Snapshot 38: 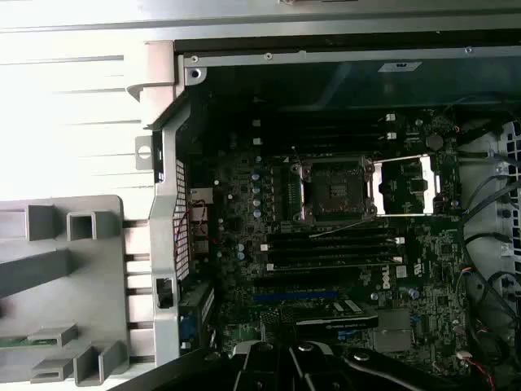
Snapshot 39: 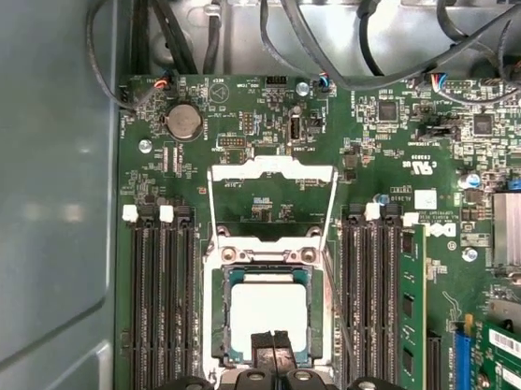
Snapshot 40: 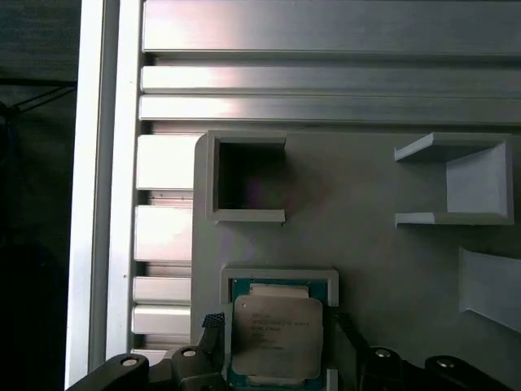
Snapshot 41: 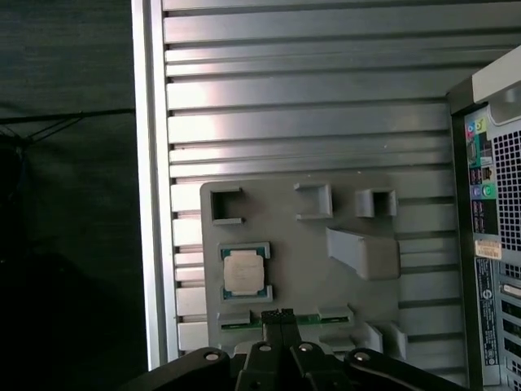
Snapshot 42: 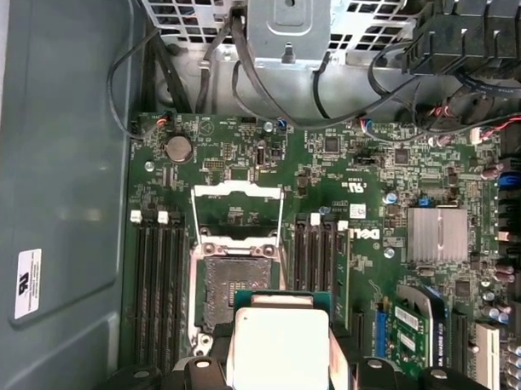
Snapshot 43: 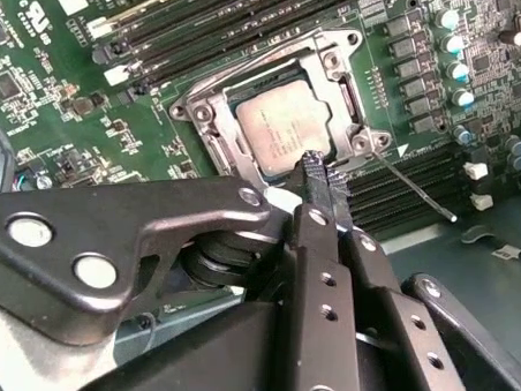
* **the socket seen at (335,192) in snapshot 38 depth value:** 362 mm
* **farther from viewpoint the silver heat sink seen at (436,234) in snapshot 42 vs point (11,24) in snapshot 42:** The silver heat sink seen at (436,234) in snapshot 42
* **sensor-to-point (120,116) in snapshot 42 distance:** 257 mm
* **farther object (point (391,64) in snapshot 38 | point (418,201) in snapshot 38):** Point (418,201) in snapshot 38
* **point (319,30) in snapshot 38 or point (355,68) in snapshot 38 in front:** Point (355,68) in snapshot 38
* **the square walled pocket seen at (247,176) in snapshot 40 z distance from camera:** 174 mm
